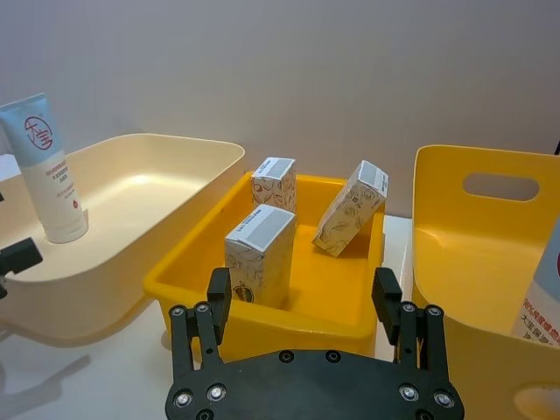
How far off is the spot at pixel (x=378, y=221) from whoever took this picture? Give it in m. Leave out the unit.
0.344
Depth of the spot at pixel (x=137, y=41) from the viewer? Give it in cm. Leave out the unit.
51.2
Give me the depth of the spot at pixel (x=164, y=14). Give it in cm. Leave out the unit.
47.7
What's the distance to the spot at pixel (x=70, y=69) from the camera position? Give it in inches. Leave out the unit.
22.9
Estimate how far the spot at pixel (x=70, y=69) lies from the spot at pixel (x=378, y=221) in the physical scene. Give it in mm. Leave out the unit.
573
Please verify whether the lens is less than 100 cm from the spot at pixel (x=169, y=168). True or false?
True
